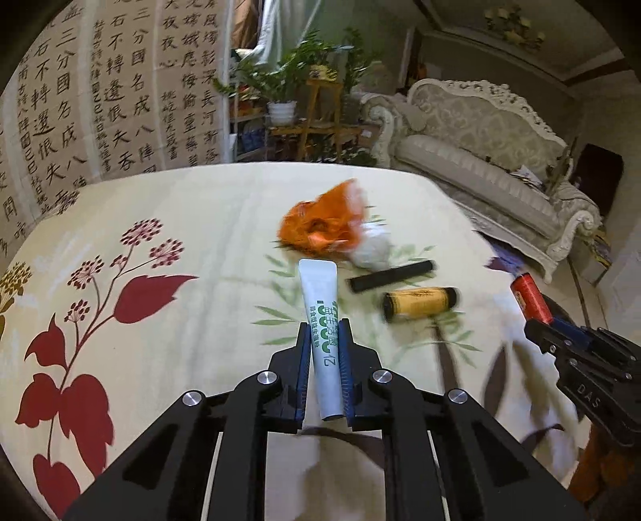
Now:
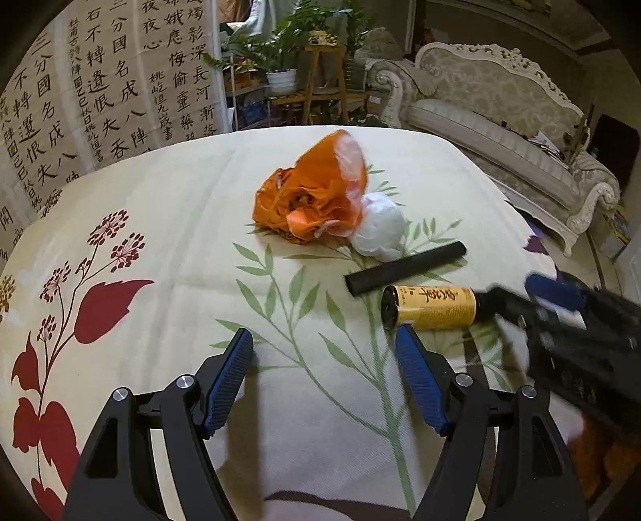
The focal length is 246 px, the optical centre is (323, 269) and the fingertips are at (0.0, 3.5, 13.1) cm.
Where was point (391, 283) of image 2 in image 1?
[380, 286]
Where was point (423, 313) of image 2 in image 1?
[412, 307]
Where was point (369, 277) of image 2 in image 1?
[365, 281]
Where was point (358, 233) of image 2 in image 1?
[358, 250]
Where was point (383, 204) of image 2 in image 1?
[378, 231]
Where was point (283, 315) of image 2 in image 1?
[304, 304]
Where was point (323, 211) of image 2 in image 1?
[336, 233]
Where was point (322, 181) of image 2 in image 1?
[335, 213]
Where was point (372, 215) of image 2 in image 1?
[368, 238]
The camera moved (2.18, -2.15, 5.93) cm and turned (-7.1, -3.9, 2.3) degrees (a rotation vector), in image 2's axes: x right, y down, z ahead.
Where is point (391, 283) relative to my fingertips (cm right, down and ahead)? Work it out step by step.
Match in image 1: (380, 286)
Lens distortion: small
Without the rotation = (380, 286) rotated by (7.1, 3.9, -2.3) degrees = (398, 253)
Shift in y = 253 - 283 = -30 px
Pixels from centre = 253 - 269 = -16 px
Depth = (focal length * move down - pixels from centre * move ahead) / shift = (246 * (-2.15) - (-16) * 5.93) / (-30) = (-528.9 - (-94.88)) / (-30) = -434.02 / (-30) = 14.5 cm
Right of the camera = (x - centre x) * depth / focal length = (391 - 323) * 14.5 / 246 = 4.0 cm
Down from the camera = (y - centre y) * depth / focal length = (283 - 269) * 14.5 / 246 = 0.8 cm
Offset = (right, down, depth) - fingertips = (4.0, 0.8, 14.5) - (0.0, 3.5, 13.1) = (4.0, -2.7, 1.4) cm
If I closed now, would that point be between the fingertips? no
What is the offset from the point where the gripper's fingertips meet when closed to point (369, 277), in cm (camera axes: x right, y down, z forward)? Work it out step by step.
Match in image 1: (365, 281)
Lens distortion: small
Without the rotation = (365, 281) rotated by (7.1, 3.9, -2.3) degrees = (382, 248)
Shift in y = 248 - 277 = -29 px
Pixels from centre = 248 - 269 = -21 px
Depth = (focal length * move down - pixels from centre * move ahead) / shift = (246 * (-2.15) - (-21) * 5.93) / (-29) = (-528.9 - (-124.53)) / (-29) = -404.37 / (-29) = 13.9 cm
Right of the camera = (x - centre x) * depth / focal length = (369 - 323) * 13.9 / 246 = 2.6 cm
Down from the camera = (y - centre y) * depth / focal length = (277 - 269) * 13.9 / 246 = 0.5 cm
Offset = (right, down, depth) - fingertips = (2.6, 0.5, 13.9) - (0.0, 3.5, 13.1) = (2.6, -3.0, 0.8) cm
If I closed now, would that point be between the fingertips? no
